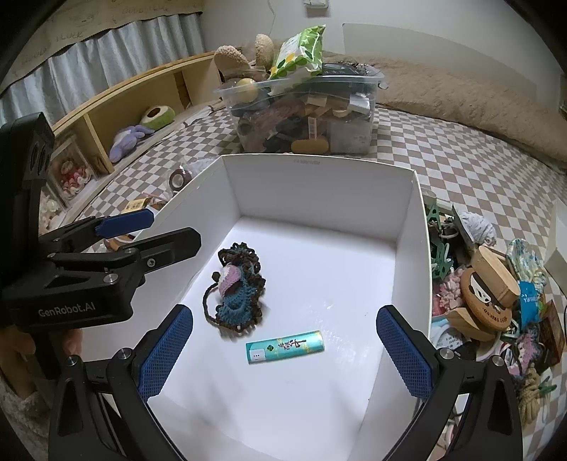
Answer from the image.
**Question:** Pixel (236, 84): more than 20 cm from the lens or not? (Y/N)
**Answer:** Y

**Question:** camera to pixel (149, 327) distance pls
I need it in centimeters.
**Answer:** 21.8 cm

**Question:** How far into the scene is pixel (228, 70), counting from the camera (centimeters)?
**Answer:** 37.4 cm

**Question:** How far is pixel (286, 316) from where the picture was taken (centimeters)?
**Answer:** 23.9 cm

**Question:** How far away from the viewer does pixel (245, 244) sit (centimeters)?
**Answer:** 28.5 cm

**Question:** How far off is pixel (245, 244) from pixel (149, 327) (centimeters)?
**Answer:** 16.9 cm

